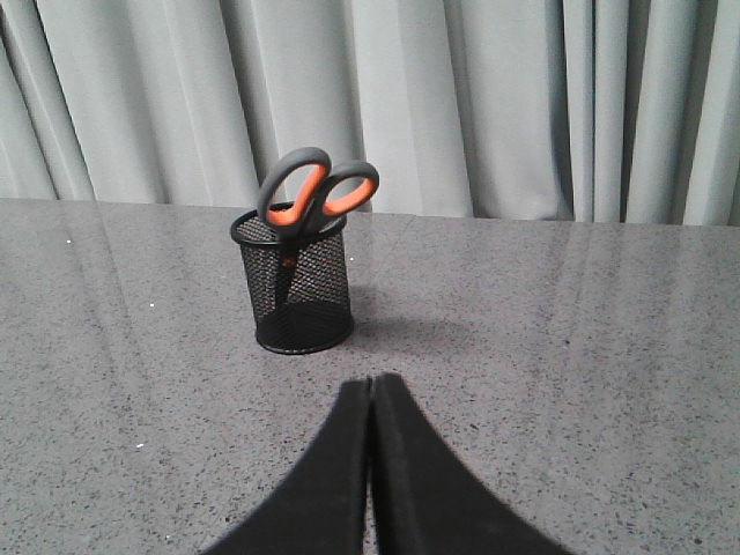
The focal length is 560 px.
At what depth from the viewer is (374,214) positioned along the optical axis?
2.336 feet

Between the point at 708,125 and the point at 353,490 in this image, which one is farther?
the point at 708,125

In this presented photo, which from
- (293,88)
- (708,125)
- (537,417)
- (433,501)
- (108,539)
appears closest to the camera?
(433,501)

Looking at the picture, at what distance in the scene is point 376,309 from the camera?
1.628 feet

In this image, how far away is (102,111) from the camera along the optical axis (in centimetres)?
78.2

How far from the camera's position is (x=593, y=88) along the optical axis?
0.592 metres

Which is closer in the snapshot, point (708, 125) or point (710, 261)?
point (710, 261)

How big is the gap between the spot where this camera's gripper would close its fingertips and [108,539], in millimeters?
252

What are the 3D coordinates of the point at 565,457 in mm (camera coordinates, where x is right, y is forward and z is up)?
(109, 326, -110)

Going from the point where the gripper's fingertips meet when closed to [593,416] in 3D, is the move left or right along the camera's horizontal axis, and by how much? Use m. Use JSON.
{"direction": "right", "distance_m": 0.135}

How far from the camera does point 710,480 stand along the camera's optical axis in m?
0.303

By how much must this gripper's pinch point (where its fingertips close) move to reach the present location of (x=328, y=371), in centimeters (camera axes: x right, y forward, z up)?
(-3.4, 29.9, -4.6)

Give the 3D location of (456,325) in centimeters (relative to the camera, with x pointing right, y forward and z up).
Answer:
(6.7, 46.3, -4.9)

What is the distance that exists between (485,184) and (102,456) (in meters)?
0.517

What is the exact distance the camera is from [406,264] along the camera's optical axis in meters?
0.574

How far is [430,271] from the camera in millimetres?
557

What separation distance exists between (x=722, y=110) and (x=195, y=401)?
551 millimetres

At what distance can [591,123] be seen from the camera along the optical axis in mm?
607

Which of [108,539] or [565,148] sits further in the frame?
[565,148]

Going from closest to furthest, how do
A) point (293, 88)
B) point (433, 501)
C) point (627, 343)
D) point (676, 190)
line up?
point (433, 501) → point (627, 343) → point (676, 190) → point (293, 88)

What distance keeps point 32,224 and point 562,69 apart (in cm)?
69.7

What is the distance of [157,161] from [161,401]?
0.516 meters

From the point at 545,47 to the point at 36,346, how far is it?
1.841 feet

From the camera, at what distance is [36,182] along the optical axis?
864 millimetres

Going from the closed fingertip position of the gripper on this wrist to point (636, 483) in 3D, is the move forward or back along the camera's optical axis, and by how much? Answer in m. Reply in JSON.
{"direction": "forward", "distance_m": 0.187}

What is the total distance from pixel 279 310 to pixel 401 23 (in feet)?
1.173

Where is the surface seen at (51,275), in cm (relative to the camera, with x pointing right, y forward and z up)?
(-34.6, 61.2, -1.1)
